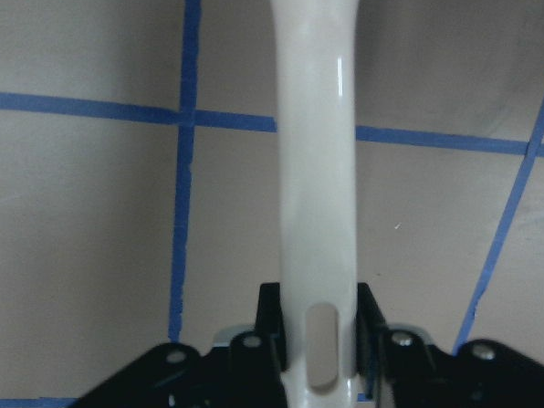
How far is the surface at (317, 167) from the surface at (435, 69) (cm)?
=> roughly 18.8 cm
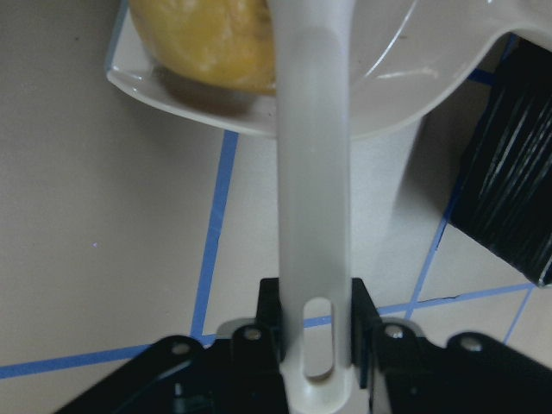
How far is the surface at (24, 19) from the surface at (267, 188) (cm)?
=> roughly 16.7 cm
